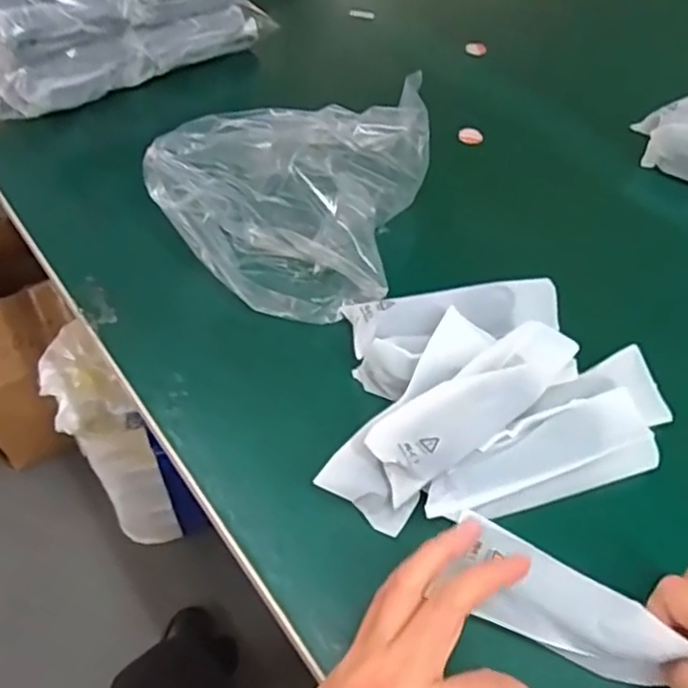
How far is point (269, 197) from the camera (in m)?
0.512
